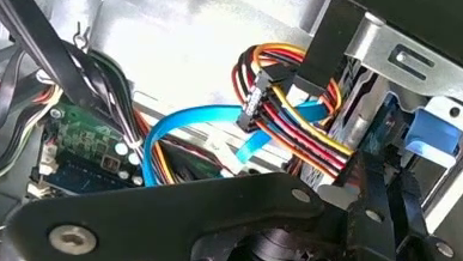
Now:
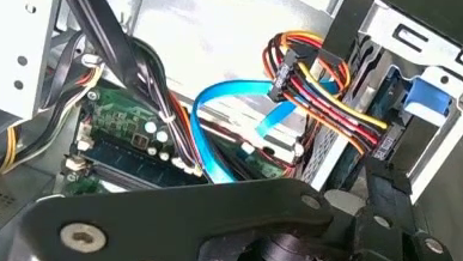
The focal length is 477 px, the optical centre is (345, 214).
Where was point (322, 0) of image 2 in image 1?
[296, 14]
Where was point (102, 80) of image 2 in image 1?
[65, 97]
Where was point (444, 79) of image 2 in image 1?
[454, 111]
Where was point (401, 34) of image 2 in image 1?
[399, 57]
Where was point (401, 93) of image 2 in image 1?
[401, 127]
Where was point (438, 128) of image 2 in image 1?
[446, 169]
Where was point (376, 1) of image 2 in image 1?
[367, 16]
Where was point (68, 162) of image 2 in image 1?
[30, 187]
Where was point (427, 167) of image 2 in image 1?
[435, 209]
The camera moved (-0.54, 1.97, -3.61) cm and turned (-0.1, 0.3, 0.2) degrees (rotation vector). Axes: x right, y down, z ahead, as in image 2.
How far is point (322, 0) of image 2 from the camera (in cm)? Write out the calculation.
Match in image 1: (296, 14)
Lens distortion: small
Without the rotation = (296, 14) rotated by (0.1, -0.3, -0.2) degrees = (293, 13)
Shift in x = 293 - 322 = -29 px
Pixels from centre = 293 - 345 = -52 px
Depth = (focal length · move right - pixels from centre · move ahead) / shift = (477 · (-0.54) - (-52) · (-3.61)) / (-29) = (-257.58 - 187.72) / (-29) = -445.3 / (-29) = 15.4 cm
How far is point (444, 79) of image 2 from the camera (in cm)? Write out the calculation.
Match in image 1: (454, 111)
Lens distortion: small
Without the rotation = (454, 111) rotated by (0.1, -0.3, -0.2) degrees = (451, 110)
Shift in y = 110 - 79 = 31 px
Pixels from centre = 110 - 214 = -104 px
Depth = (focal length · move down - pixels from centre · move ahead) / shift = (477 · 1.97 - (-104) · (-3.61)) / 31 = (939.69 - 375.44) / 31 = 564.25 / 31 = 18.2 cm
